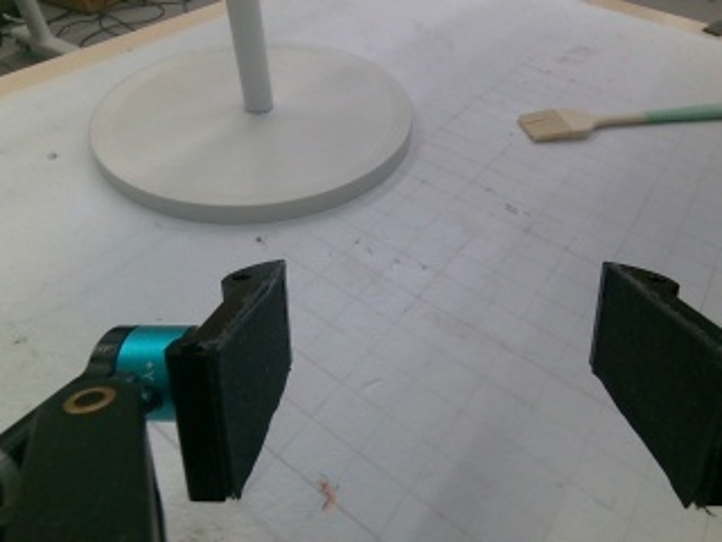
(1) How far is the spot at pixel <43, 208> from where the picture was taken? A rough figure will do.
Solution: Around 281 mm.
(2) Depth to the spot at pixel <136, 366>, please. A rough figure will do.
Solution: Around 80 mm.
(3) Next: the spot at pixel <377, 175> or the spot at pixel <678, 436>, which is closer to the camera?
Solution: The spot at pixel <678, 436>.
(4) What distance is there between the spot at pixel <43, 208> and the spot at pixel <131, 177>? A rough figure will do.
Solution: Around 50 mm.
